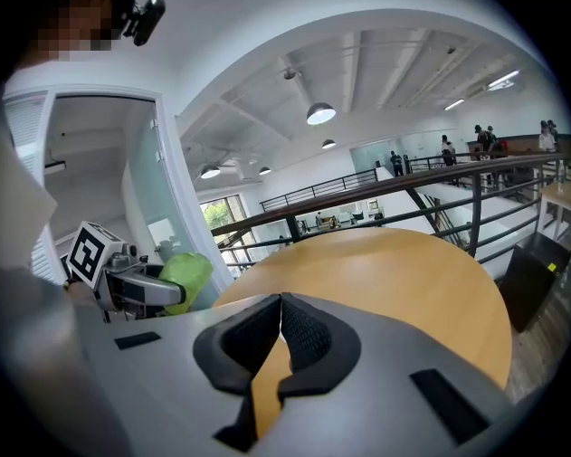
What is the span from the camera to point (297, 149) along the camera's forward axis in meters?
4.770

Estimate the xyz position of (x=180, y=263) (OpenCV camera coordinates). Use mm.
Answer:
(-140, 48, 154)

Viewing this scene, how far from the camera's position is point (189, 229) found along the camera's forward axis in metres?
0.948

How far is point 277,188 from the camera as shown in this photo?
5.659m

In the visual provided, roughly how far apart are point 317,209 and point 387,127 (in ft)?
18.658

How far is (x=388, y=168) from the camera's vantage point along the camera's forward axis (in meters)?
4.236

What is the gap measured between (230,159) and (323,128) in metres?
3.472

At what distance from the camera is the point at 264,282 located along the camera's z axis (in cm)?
59.4

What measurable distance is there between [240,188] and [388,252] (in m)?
5.514

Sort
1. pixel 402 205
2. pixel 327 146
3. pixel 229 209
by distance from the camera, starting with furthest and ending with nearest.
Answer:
pixel 229 209 → pixel 327 146 → pixel 402 205

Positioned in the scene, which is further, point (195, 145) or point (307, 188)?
point (307, 188)

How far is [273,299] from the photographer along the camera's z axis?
0.096 m

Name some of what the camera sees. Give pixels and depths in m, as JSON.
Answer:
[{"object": "table", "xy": [402, 276], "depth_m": 0.347}]

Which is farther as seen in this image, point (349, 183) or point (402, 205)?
point (349, 183)

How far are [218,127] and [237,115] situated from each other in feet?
1.949

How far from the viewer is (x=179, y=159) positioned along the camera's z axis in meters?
0.894

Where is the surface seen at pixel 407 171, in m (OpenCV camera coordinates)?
(4.474, -2.050, 3.788)

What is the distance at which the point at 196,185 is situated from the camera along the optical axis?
3.589 meters
